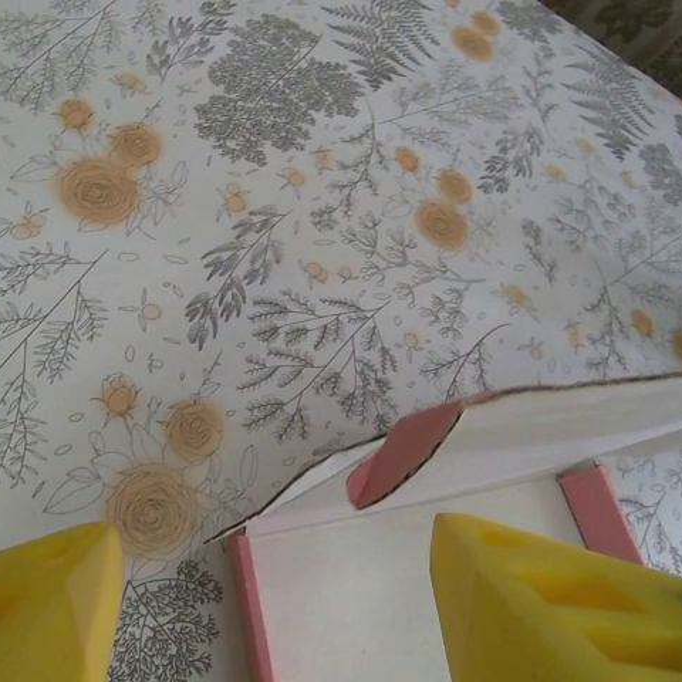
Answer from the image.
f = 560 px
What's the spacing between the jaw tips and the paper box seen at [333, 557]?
Something like 178mm.
